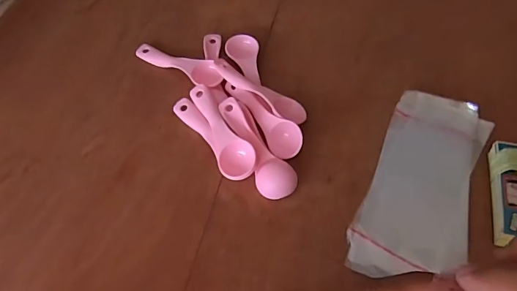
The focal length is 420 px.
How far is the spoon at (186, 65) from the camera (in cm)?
46.3
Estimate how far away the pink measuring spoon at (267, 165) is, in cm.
40.8
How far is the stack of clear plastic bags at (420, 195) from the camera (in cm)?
39.0
